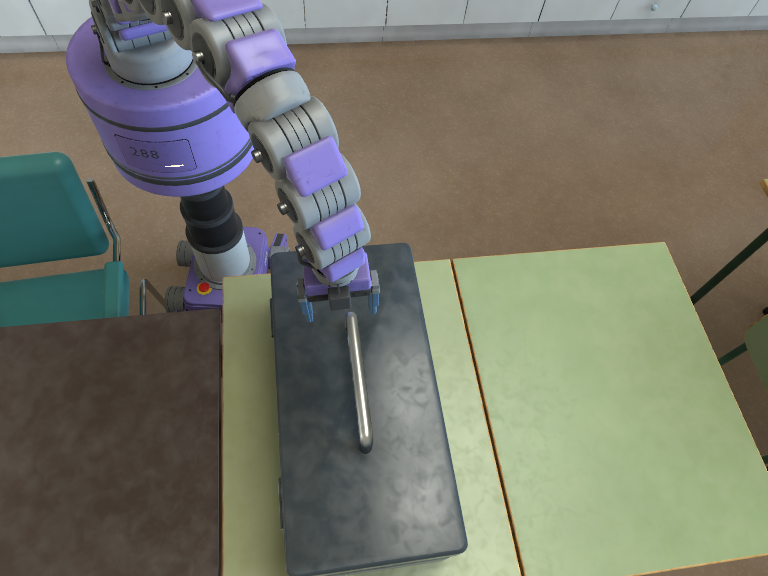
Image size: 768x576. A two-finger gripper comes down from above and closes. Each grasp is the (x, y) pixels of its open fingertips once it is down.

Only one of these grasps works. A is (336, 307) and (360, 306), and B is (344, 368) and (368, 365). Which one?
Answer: B

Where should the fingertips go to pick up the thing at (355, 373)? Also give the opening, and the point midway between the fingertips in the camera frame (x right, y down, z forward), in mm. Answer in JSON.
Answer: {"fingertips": [[346, 381], [370, 378]], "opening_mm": 44, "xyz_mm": [-47, 169, 1050]}

